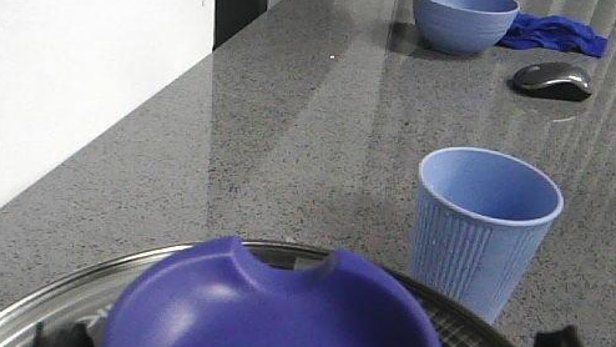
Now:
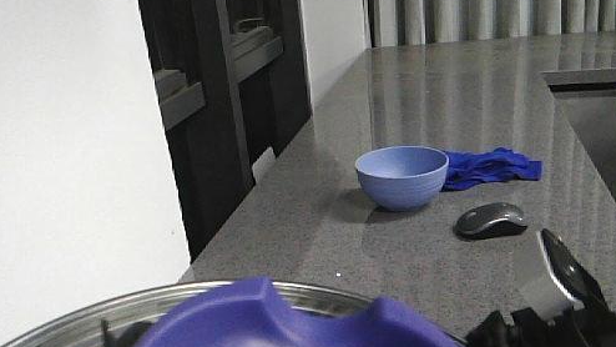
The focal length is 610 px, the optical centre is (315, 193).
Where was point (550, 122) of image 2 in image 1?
[612, 9]
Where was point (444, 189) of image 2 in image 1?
[500, 42]
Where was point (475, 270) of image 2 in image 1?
[530, 124]
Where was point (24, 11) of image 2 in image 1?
out of view
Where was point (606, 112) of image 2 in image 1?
out of view
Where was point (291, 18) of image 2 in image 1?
out of view
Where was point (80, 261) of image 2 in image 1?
out of view
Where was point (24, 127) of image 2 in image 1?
out of view
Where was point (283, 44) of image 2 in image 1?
out of view
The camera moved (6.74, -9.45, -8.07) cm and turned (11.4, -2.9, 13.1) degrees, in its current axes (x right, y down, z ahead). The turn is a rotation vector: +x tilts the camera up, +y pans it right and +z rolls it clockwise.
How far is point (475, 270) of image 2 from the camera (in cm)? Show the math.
Match in image 1: (530, 124)
Lens distortion: small
Corrected for the turn = (530, 124) rotated by (-11.4, 2.9, -13.1) degrees = (555, 194)
Parallax in x = 555 − 475 = 80 px
Pixels from centre = 555 − 315 = 240 px
Depth = (focal length × move right − pixels from centre × move ahead) / parallax = (610 × 6.74 − 240 × (-8.07)) / 80 = (4111.4 − (-1936.8)) / 80 = 6048.2 / 80 = 75.6 cm
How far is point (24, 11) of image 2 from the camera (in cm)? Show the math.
Match in image 1: out of view, so can't triangulate
Depth ≈ 53.3 cm
